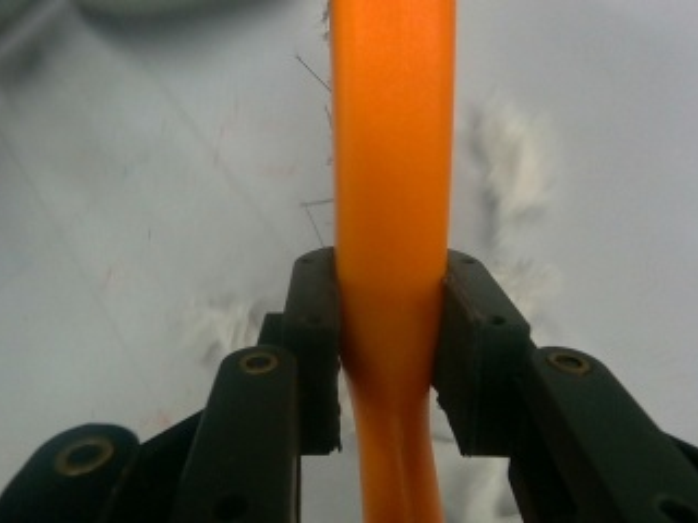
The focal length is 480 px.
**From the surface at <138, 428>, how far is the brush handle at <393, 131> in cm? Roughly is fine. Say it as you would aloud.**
Twenty centimetres

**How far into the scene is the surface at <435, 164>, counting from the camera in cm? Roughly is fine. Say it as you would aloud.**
Eight centimetres

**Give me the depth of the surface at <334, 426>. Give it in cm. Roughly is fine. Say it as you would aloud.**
Eight centimetres

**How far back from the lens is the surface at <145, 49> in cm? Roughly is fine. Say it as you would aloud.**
Twenty-six centimetres

